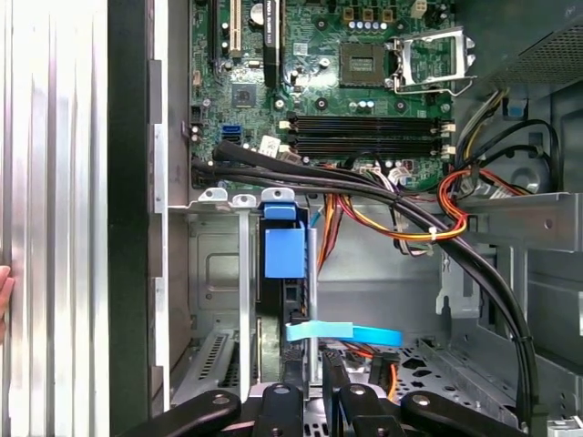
> quick check: the spot at <293, 244> or the spot at <21, 401> closer to cam?
the spot at <293, 244>
> Tell me how far into the scene the spot at <204, 46> sits, measured from the camera. Answer in millimeters.
327 mm
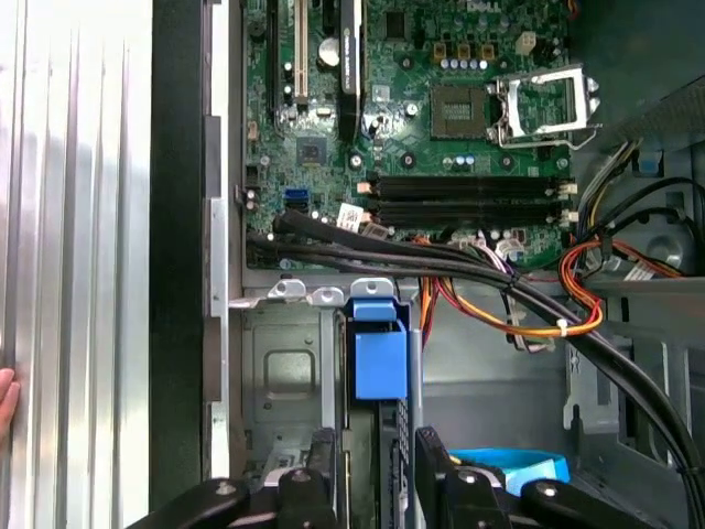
> quick check: the drive cage @ <281, 376> or the disk @ <380, 357> closer to cam?
the disk
> Tell me how far into the scene the motherboard @ <441, 132> sits, measured from the camera. Answer in millimeters.
324 mm
